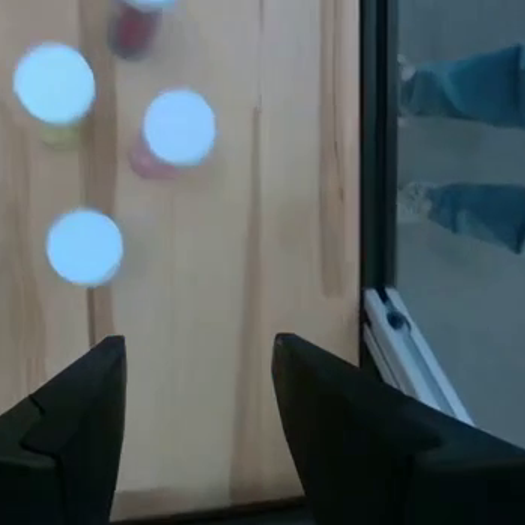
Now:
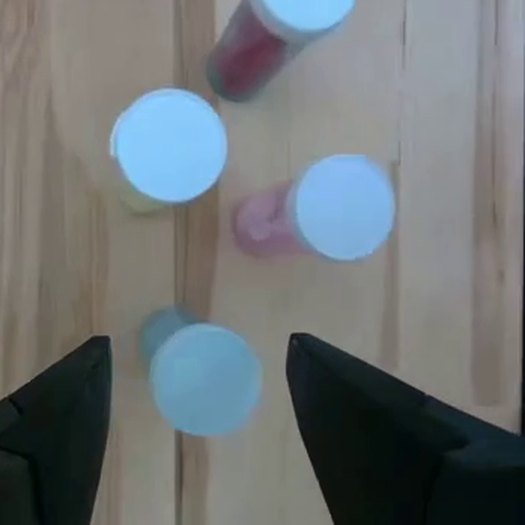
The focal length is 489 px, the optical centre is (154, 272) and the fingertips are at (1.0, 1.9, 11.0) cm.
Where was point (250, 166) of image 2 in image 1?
[139, 112]
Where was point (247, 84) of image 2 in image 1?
[133, 45]
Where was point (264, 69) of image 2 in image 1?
[143, 32]
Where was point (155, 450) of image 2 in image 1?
[72, 312]
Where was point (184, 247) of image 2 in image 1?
[89, 170]
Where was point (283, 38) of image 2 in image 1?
[138, 8]
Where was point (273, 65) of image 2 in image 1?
[150, 28]
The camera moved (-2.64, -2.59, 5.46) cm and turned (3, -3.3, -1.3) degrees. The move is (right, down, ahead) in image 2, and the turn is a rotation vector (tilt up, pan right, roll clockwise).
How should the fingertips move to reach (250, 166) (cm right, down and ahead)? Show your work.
Match in image 1: (139, 112)
Lens distortion: small
With the camera's turn undone = (139, 112) rotated by (-3, 3.3, 1.3) degrees = (170, 140)
Disparity in x = 170 - 250 = -80 px
Pixels from centre = 170 - 154 = 16 px
Depth = (focal length * move right - pixels from centre * move ahead) / disparity = (489 * (-2.64) - 16 * 5.46) / (-80) = (-1290.96 - 87.36) / (-80) = -1378.32 / (-80) = 17.2 cm
Right of the camera = (x - centre x) * depth / focal length = (250 - 154) * 17.2 / 489 = 3.4 cm
Down from the camera = (y - centre y) * depth / focal length = (166 - 272) * 17.2 / 489 = -3.7 cm
From the fingertips = (right, down, depth) - fingertips = (3.4, -3.7, 17.2) - (1.0, 1.9, 11.0) = (2.4, -5.6, 6.2) cm
Is that point where the fingertips would close? no
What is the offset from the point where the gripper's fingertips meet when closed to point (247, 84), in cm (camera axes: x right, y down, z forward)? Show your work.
Match in image 1: (133, 45)
Lens distortion: small
With the camera's turn undone = (133, 45) rotated by (-3, 3.3, 1.3) degrees = (166, 75)
Disparity in x = 166 - 247 = -81 px
Pixels from centre = 166 - 154 = 12 px
Depth = (focal length * move right - pixels from centre * move ahead) / disparity = (489 * (-2.64) - 12 * 5.46) / (-81) = (-1290.96 - 65.52) / (-81) = -1356.48 / (-81) = 16.7 cm
Right of the camera = (x - centre x) * depth / focal length = (247 - 154) * 16.7 / 489 = 3.2 cm
Down from the camera = (y - centre y) * depth / focal length = (84 - 272) * 16.7 / 489 = -6.4 cm
From the fingertips = (right, down, depth) - fingertips = (3.2, -6.4, 16.7) - (1.0, 1.9, 11.0) = (2.2, -8.3, 5.7) cm
Is that point where the fingertips would close? no
